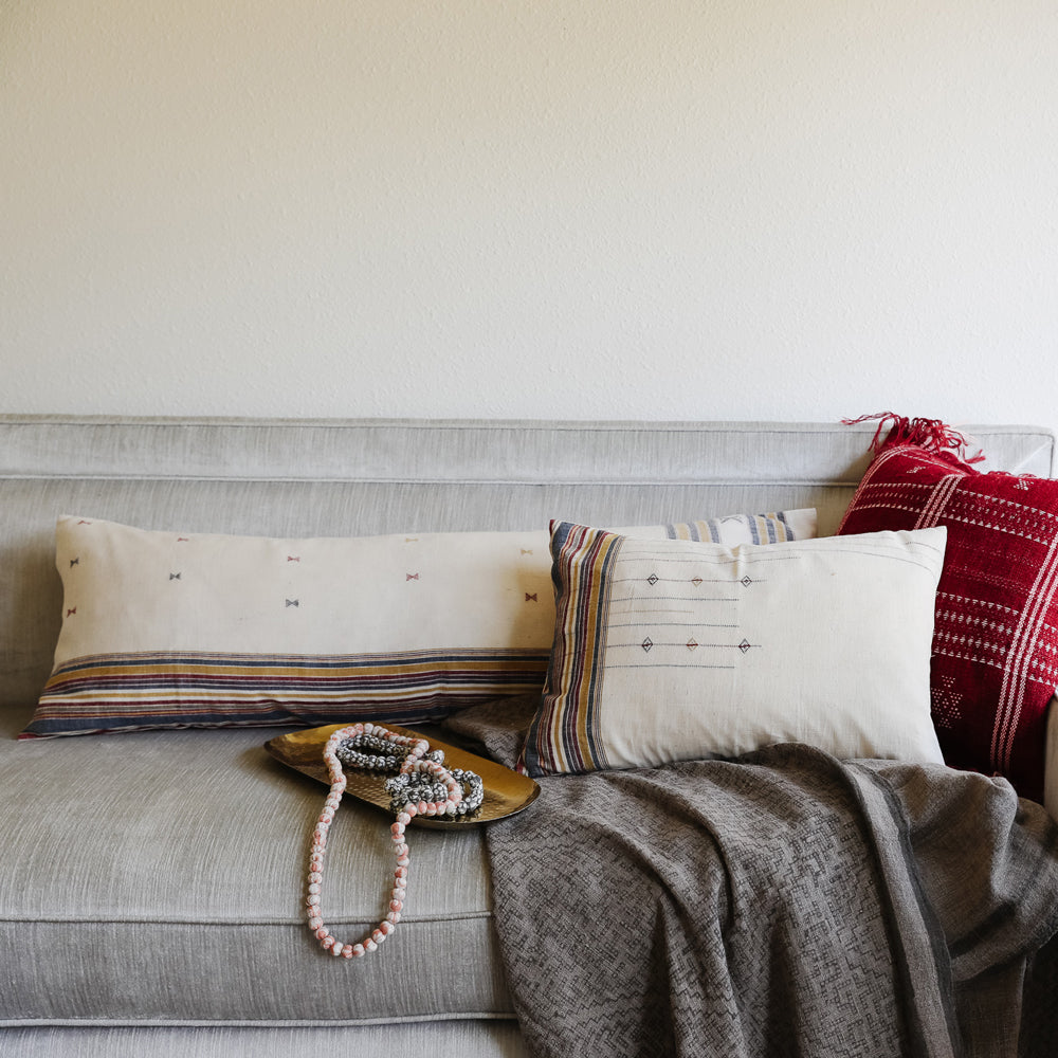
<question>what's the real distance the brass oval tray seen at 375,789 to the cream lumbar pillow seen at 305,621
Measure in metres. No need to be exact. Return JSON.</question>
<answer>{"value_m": 0.4}</answer>
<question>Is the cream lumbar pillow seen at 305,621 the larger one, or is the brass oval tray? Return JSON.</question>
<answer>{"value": "cream lumbar pillow"}</answer>
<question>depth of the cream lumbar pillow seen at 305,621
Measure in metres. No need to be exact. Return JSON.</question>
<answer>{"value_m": 2.1}</answer>
